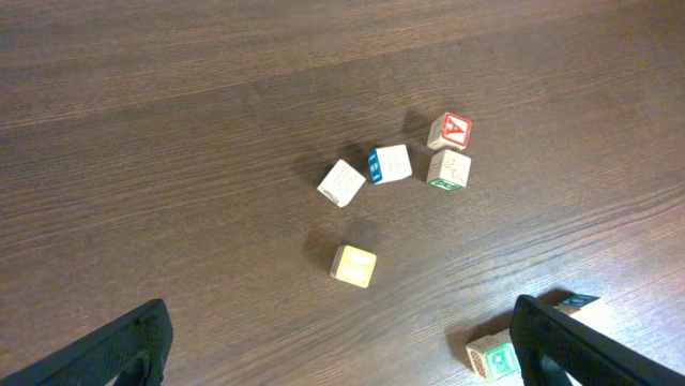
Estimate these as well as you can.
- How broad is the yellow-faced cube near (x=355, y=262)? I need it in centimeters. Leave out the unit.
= 3.5
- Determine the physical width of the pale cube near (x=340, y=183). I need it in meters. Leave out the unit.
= 0.029
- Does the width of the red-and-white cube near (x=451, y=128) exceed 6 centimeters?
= Nope
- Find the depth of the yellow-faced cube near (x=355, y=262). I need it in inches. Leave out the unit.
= 12.1
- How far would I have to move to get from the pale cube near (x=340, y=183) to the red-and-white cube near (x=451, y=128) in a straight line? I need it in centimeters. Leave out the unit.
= 12.9
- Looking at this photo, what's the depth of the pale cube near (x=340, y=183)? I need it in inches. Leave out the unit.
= 12.4
